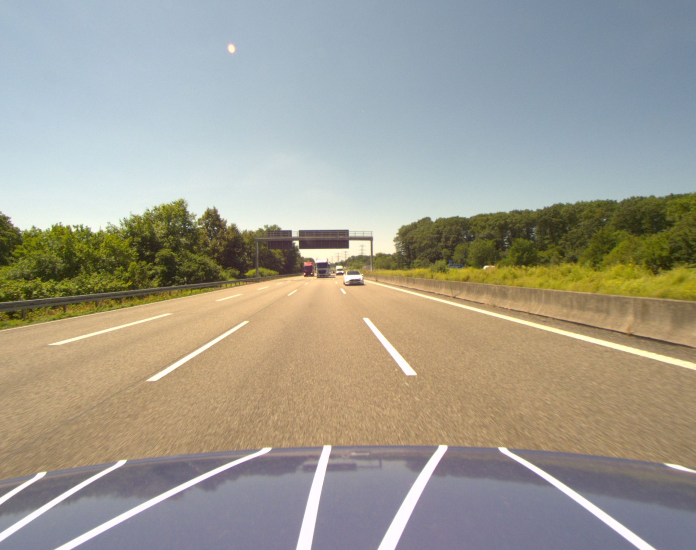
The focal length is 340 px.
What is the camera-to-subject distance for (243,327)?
1029 cm

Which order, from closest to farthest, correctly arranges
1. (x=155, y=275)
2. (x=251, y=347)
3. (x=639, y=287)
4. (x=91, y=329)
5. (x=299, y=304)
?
(x=251, y=347) → (x=639, y=287) → (x=91, y=329) → (x=299, y=304) → (x=155, y=275)

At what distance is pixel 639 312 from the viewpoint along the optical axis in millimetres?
7231

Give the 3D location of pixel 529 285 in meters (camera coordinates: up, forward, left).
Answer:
(-0.34, 12.03, -6.09)

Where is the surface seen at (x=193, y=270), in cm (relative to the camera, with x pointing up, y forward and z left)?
(49, 3253, 1522)

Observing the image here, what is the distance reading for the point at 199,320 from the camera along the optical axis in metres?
12.1

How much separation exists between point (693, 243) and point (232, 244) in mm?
61569

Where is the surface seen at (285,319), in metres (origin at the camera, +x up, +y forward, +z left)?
(-1.52, 11.63, 2.20)

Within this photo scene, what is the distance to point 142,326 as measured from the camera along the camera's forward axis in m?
11.0

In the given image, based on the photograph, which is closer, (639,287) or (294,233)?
(639,287)

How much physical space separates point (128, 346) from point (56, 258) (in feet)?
57.8

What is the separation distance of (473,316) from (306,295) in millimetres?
13454

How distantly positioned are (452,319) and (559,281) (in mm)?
4539

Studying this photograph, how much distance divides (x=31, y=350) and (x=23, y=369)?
224 cm

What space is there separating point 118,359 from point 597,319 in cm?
1051

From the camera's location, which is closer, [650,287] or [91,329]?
[650,287]

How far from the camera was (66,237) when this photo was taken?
2060 centimetres

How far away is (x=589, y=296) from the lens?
365 inches

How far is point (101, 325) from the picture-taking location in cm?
1138

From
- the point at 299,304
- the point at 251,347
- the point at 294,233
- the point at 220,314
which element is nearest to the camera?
the point at 251,347

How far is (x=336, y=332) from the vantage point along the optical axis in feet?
29.8

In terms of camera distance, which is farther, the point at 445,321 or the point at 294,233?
the point at 294,233

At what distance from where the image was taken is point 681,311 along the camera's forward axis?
6.40 m
